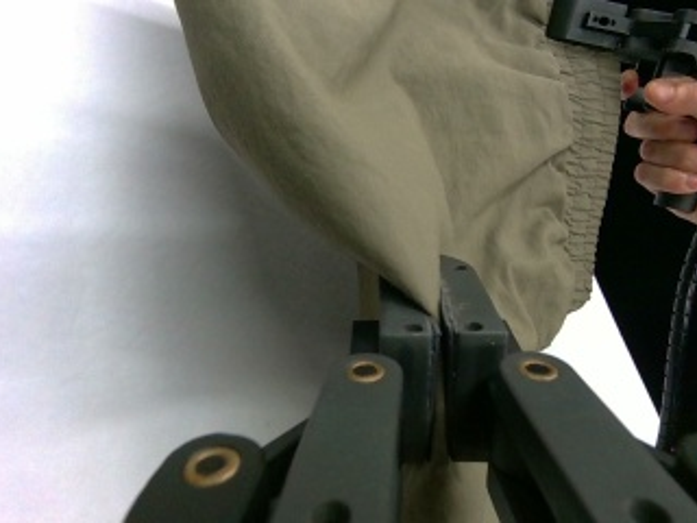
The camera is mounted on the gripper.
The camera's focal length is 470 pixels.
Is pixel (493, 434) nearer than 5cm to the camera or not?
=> No.
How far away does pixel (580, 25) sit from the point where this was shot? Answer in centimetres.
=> 26cm.
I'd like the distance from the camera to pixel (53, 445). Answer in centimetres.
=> 16cm.
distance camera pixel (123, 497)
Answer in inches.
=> 6in.
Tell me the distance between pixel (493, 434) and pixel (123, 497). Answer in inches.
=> 6in.
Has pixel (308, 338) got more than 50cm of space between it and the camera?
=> No.
